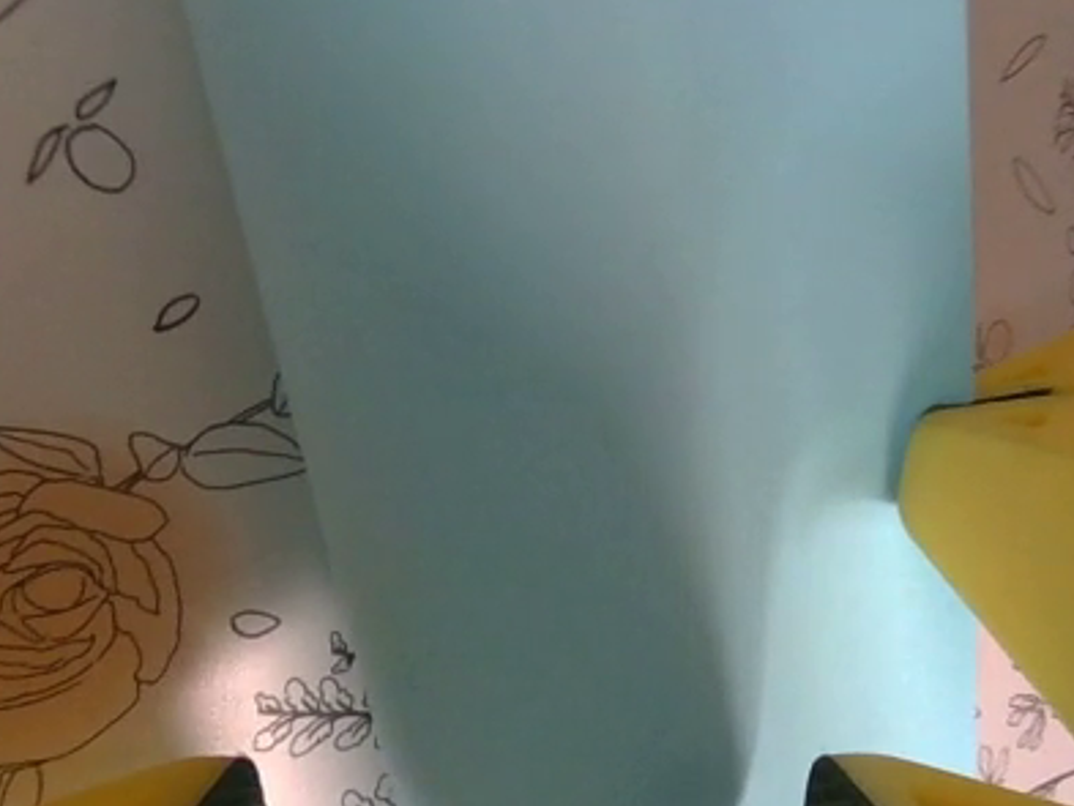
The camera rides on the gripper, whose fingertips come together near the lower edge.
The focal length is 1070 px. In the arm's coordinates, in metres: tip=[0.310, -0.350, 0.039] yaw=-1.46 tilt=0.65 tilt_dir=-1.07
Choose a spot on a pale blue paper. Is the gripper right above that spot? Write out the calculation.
Pale blue paper: pixel (580, 45)
Where the gripper would land: (501, 777)
Error right in the image ≈ 0.003 m
Error up in the image ≈ 0.063 m
Image right, in the arm's axes = (cos(yaw), sin(yaw)) = (cos(-1.46), sin(-1.46)) = (0.111, -0.994)
Image up, in the arm's axes = (-sin(yaw), cos(yaw)) = (0.994, 0.111)
Move = error right · image right + error up · image up = 0.003 · (0.111, -0.994) + 0.063 · (0.994, 0.111) = (0.063, 0.004) m
Target = tip + move = (0.310, -0.350) + (0.063, 0.004) = (0.373, -0.346) m
Length of the move = √(0.063² + 0.004²) = 0.063 m
Lined up (within 0.02 m)? 0.063 ≥ 0.02, so no
